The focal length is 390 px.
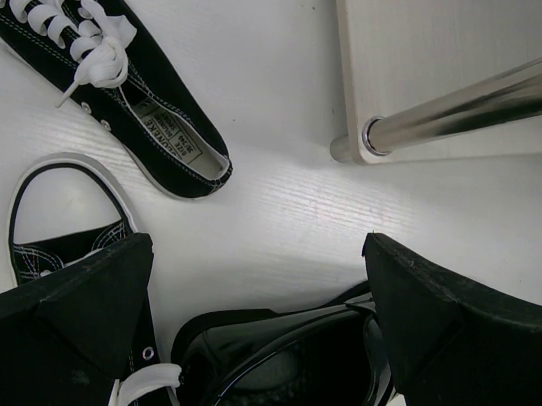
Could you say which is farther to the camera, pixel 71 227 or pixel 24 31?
pixel 71 227

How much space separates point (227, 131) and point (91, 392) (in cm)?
25.5

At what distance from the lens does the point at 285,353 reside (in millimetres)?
309

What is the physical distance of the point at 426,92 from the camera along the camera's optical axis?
0.31 m

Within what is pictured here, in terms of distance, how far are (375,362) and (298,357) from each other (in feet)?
0.24

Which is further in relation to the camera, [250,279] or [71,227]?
[250,279]

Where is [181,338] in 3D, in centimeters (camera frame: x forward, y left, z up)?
(30.2, 6.9, -10.4)

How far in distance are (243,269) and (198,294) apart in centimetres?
4.2

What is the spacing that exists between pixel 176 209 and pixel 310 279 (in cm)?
13.3

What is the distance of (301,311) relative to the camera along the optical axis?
1.127 ft

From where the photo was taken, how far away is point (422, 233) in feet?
1.27

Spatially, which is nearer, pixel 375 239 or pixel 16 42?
pixel 375 239

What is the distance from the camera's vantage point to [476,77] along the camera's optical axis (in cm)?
32.9

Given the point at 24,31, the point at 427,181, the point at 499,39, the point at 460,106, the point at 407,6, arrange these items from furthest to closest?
the point at 427,181 → the point at 499,39 → the point at 407,6 → the point at 24,31 → the point at 460,106

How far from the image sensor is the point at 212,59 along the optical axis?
327mm

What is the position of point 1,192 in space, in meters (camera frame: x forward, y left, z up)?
(0.283, 0.196, 0.008)

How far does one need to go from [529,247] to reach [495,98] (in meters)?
0.31

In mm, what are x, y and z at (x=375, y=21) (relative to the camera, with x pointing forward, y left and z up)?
(300, -81, 141)

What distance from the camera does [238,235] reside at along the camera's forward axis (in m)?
0.33

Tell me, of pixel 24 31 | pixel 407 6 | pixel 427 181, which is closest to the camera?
pixel 24 31

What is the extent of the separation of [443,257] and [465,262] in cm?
2.8

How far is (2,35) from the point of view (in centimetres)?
25.8

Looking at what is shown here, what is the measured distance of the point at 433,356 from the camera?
88 millimetres
